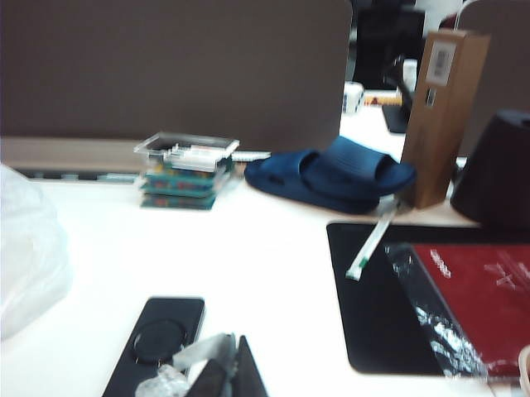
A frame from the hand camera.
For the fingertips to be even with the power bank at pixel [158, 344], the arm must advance 18.7 cm.
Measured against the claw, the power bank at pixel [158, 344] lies left.
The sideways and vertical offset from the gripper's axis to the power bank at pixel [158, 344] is 10.9 cm to the left and 25.0 cm down.
